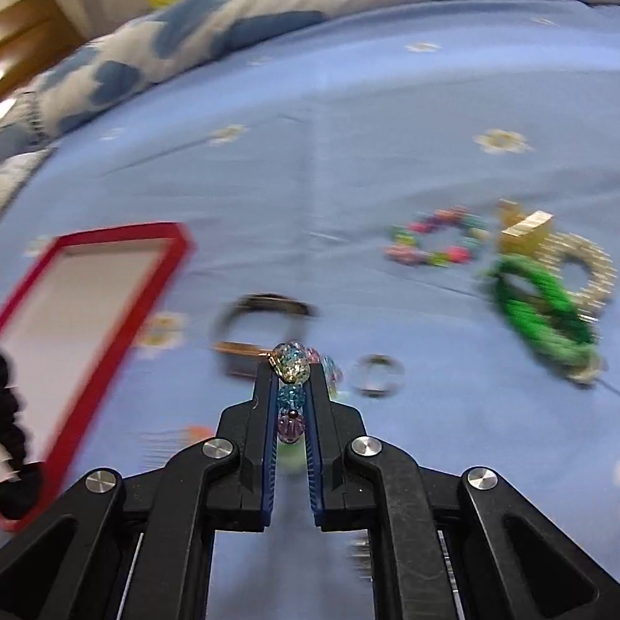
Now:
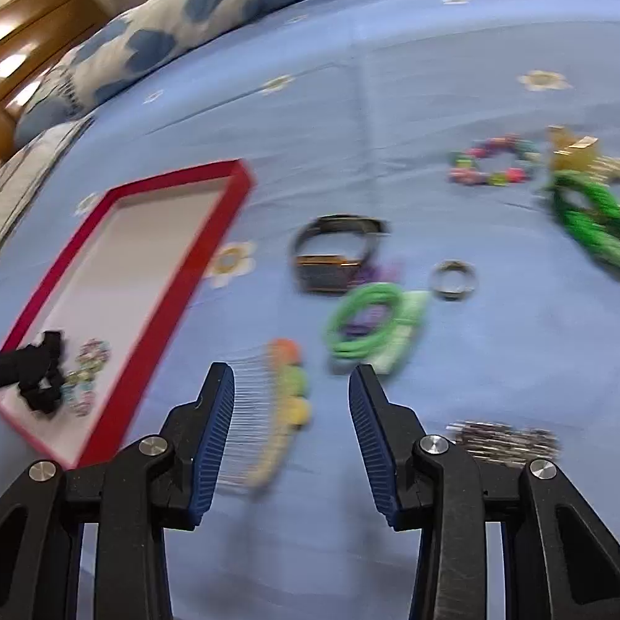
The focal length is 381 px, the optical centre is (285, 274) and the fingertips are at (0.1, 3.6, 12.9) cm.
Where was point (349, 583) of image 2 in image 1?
out of view
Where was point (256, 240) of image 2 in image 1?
[186, 312]
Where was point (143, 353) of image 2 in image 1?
[74, 418]
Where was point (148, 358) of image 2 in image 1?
[77, 424]
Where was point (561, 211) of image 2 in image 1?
[503, 300]
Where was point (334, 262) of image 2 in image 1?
[250, 352]
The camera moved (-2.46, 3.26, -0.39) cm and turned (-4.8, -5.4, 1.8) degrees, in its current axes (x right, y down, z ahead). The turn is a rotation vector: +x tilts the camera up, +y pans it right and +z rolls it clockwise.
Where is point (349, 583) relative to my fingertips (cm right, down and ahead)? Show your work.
Match in image 1: out of view, so can't triangulate
Depth: about 12.1 cm
Right of the camera: about 2.7 cm
Down from the camera: about 13.2 cm
Offset = (right, down, depth) - fingertips = (2.7, 13.2, 12.1) - (0.1, 3.6, 12.9) = (2.6, 9.6, -0.8) cm
Would the fingertips close on that exact spot? no
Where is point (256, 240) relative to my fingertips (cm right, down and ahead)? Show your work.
Match in image 1: (186, 312)
Lens distortion: small
Without the rotation = (186, 312) rotated by (4.8, 5.4, -1.8) degrees = (225, 282)
Parallax in y = 282 - 240 = 42 px
Pixels from centre = 282 - 274 = 8 px
Depth = (focal length * move down - pixels from centre * move ahead) / parallax = (381 * 3.26 - 8 * (-0.39)) / 42 = (1242.06 - (-3.12)) / 42 = 1245.18 / 42 = 29.6 cm
Right of the camera = (x - centre x) * depth / focal length = (256 - 285) * 29.6 / 381 = -2.3 cm
Down from the camera = (y - centre y) * depth / focal length = (240 - 274) * 29.6 / 381 = -2.6 cm
Offset = (right, down, depth) - fingertips = (-2.3, -2.6, 29.6) - (0.1, 3.6, 12.9) = (-2.4, -6.2, 16.7) cm
Would the fingertips close on that exact spot? no
